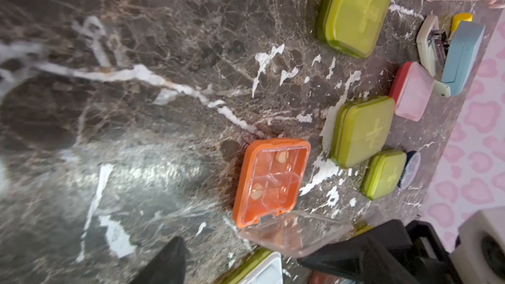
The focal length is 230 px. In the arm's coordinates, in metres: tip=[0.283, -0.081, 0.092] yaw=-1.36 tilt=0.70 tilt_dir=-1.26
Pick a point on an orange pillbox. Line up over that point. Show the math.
Orange pillbox: at (270, 180)
Spot straight below the gripper: (190, 159)
Offset right in the image ≈ 0.057 m
Offset up in the image ≈ -0.036 m
Image right, in the arm's axes = (cos(yaw), sin(yaw)) = (cos(-1.36), sin(-1.36)) = (0.209, -0.978)
Image up, in the arm's axes = (-sin(yaw), cos(yaw)) = (0.978, 0.209)
Move = offset right × image right + offset up × image up = 0.057 × (0.209, -0.978) + (-0.036) × (0.978, 0.209) = (-0.023, -0.063) m
Target = tip + move = (0.283, -0.081) + (-0.023, -0.063) = (0.260, -0.144) m
Length of the move = √((-0.023)² + (-0.063)²) = 0.067 m
Lined up before moving (within 0.02 m)? 0.067 ≥ 0.02, so no
